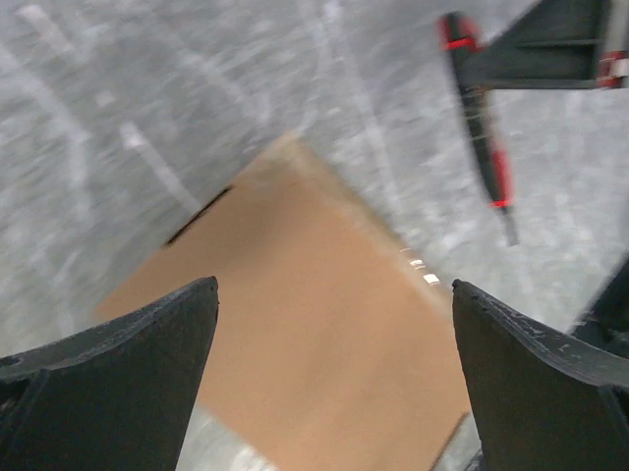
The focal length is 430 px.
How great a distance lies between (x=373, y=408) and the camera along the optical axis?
1.011 ft

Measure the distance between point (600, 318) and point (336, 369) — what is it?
0.352 meters

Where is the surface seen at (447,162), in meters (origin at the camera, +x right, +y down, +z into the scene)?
(0.141, -0.077, 0.439)

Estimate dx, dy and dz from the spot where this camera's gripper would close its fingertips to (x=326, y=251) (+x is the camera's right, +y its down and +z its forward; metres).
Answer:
(0.003, -0.006, 0.168)

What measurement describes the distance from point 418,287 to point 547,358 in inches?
10.29

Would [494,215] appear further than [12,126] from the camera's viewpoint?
Yes

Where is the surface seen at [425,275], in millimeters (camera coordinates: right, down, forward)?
(90, 32, 338)

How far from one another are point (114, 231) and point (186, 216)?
0.053 metres

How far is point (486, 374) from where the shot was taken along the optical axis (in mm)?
107

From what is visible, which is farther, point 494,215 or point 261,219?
point 494,215

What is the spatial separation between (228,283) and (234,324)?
0.092 ft

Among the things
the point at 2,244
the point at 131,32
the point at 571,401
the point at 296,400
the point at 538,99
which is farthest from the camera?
the point at 538,99

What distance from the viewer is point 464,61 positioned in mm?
269

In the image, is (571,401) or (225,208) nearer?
(571,401)

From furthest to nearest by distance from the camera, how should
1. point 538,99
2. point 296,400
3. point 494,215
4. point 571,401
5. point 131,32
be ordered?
point 538,99, point 494,215, point 131,32, point 296,400, point 571,401

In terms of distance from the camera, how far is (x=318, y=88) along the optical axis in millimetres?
409

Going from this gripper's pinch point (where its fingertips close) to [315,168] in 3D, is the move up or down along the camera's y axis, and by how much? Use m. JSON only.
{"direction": "up", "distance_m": 0.070}

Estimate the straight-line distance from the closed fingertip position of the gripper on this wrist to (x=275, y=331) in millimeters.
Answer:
160

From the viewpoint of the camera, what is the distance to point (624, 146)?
1.730 ft

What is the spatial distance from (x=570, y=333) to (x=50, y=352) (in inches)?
19.80

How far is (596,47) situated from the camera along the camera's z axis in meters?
0.226

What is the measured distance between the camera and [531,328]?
0.094m

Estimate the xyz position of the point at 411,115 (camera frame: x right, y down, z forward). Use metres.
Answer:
(0.101, -0.125, 0.435)

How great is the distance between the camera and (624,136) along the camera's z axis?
20.87 inches

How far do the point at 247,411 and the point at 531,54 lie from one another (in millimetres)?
291

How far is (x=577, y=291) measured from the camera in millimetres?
464

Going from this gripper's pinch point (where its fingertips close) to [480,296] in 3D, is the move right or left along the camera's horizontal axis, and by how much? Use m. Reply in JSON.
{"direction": "right", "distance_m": 0.041}
